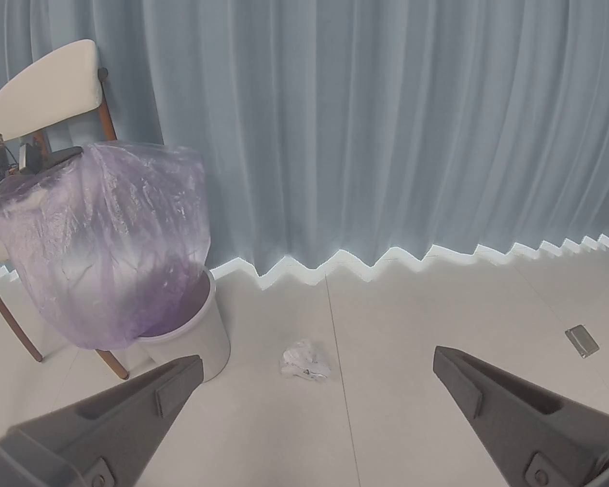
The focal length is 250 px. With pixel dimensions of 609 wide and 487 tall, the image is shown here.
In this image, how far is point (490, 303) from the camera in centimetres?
67.0

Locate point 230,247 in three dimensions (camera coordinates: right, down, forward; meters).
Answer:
(-0.261, 0.014, 0.870)

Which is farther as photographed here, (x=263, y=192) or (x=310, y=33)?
(x=263, y=192)

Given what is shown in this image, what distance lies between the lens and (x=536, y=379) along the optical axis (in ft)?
1.477

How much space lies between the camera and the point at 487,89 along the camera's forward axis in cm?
50.0

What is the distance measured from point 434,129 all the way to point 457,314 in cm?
54.4

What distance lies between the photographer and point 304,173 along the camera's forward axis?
0.650 m

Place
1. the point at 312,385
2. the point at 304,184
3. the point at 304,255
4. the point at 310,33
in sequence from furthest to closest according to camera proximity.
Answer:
the point at 304,255
the point at 304,184
the point at 312,385
the point at 310,33

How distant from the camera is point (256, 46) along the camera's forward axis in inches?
19.33

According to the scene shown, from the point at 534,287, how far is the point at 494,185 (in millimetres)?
416

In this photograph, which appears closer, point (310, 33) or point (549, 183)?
point (310, 33)

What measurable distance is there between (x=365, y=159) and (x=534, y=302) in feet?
2.479

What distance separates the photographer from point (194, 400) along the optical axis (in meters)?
0.515

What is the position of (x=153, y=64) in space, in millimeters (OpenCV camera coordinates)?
(-370, -422, 468)

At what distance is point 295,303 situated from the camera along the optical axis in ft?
2.455

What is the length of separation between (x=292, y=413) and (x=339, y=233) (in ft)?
1.790

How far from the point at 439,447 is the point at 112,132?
3.602ft

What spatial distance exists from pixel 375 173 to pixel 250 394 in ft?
2.124

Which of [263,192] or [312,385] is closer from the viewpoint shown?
[312,385]

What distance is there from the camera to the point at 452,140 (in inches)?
23.06

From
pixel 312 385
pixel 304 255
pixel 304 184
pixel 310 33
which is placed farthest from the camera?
pixel 304 255

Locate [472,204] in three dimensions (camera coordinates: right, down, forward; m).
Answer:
(0.563, -0.130, 0.730)

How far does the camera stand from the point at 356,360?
0.589 m
